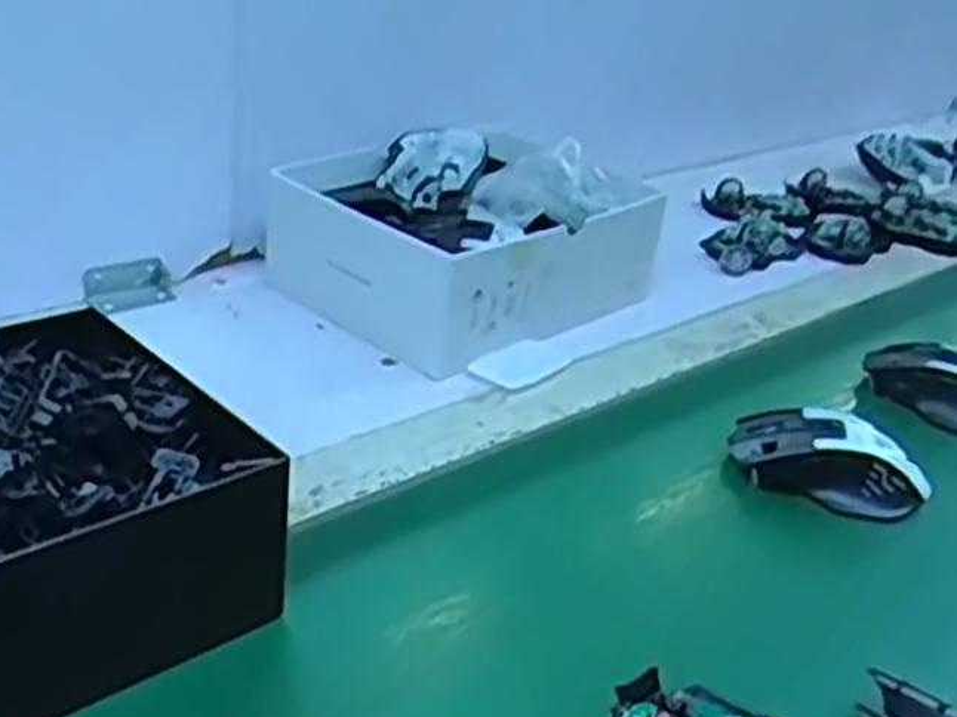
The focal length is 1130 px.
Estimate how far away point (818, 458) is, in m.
0.649
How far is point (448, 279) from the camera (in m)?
0.820
